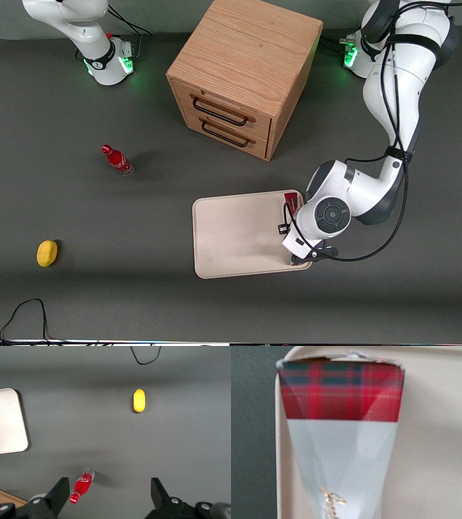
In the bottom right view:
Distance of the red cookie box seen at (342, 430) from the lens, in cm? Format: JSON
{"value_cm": 13}
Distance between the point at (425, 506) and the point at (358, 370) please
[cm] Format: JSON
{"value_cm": 14}
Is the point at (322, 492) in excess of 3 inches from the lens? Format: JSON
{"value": true}
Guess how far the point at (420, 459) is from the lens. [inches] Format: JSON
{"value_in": 9}
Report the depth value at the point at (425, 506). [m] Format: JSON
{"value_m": 0.23}
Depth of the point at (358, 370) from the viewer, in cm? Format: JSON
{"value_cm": 13}
